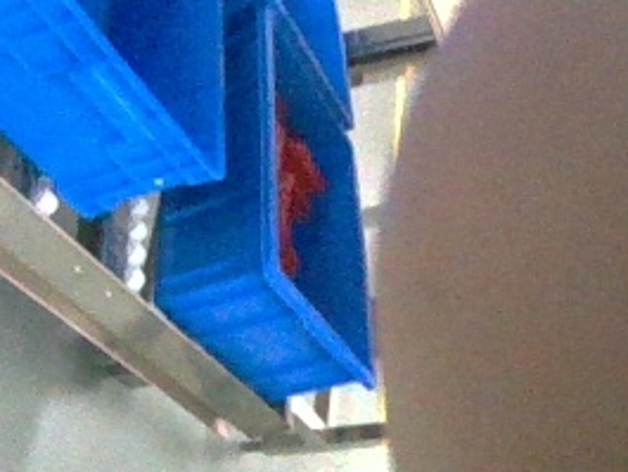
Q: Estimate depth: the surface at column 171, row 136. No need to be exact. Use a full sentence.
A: The distance between the lens and the surface at column 171, row 136 is 97 cm.
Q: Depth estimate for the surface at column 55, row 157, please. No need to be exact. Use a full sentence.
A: The surface at column 55, row 157 is at a depth of 101 cm.
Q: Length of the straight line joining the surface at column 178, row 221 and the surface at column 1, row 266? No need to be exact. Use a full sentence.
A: The distance from the surface at column 178, row 221 to the surface at column 1, row 266 is 23 cm.
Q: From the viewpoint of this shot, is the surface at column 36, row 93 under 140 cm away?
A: Yes.
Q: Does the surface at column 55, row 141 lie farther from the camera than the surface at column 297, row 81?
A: No.
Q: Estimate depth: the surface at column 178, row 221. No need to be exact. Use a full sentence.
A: The estimated depth of the surface at column 178, row 221 from the camera is 121 cm.
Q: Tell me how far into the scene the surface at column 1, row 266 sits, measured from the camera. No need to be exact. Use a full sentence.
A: The surface at column 1, row 266 is at a depth of 106 cm.
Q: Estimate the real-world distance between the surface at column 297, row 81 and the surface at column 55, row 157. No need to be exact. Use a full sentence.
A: From the surface at column 297, row 81 to the surface at column 55, row 157 it is 53 cm.
